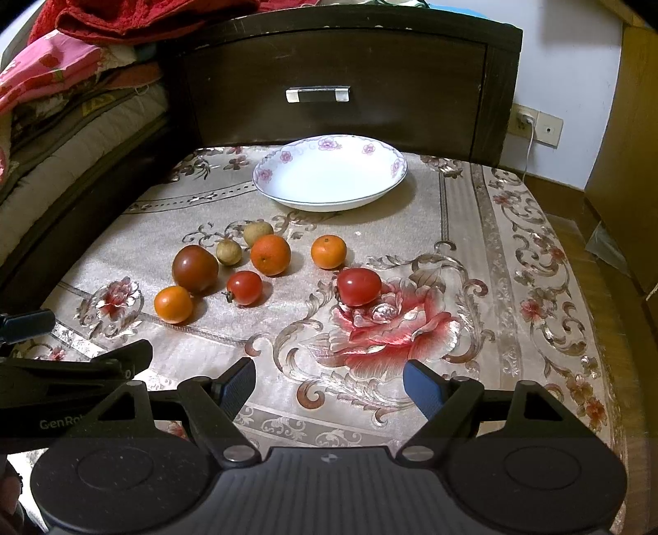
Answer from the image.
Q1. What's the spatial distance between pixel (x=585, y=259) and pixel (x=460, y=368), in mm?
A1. 790 millimeters

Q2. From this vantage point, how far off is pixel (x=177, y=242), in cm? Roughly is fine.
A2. 31 centimeters

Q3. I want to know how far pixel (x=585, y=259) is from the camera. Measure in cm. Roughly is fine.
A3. 64 centimeters

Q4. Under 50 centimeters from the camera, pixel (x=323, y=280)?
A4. yep

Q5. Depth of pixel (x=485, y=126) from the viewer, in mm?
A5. 345 millimeters

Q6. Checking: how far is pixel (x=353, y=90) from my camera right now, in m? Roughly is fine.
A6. 0.36 meters

